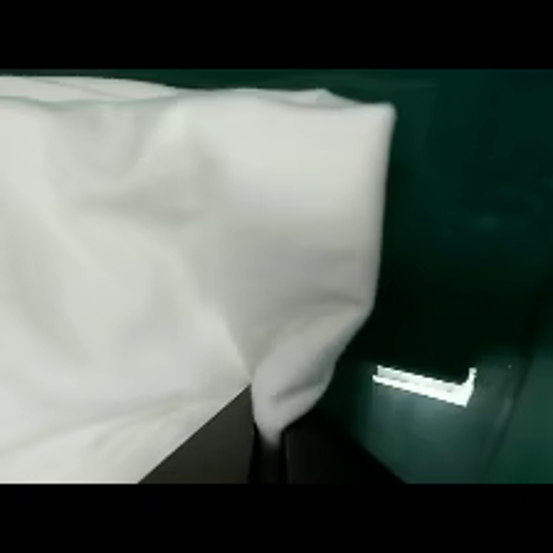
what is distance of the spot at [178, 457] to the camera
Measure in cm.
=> 11.8cm
